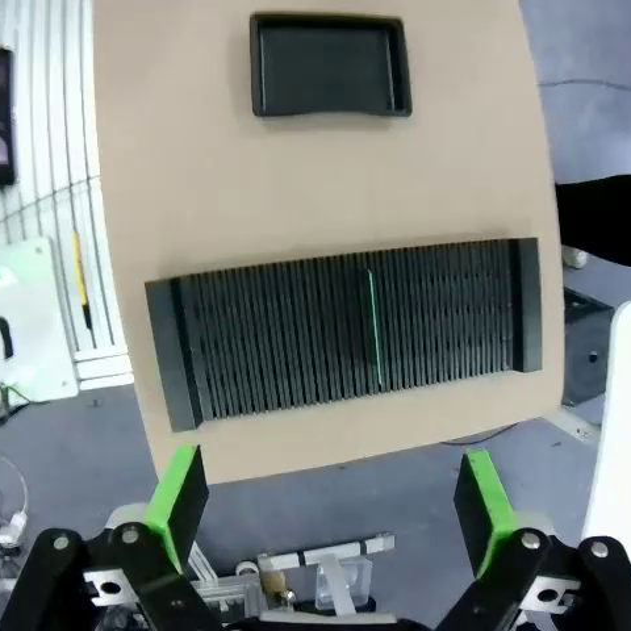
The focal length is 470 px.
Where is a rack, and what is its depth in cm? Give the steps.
Pixel: (343, 334)
Edges: (339, 255), (363, 396)
Size in pixels = √((363 − 339)² + (396 − 255)²) = 143 px
Actual size ≈ 17.6 cm
Distance from the camera = focal length × actual size / size in pixels = 470 × 17.6 / 143 = 57.8 cm
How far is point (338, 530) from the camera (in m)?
1.657
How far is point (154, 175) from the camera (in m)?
0.512
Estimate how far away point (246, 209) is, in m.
0.539
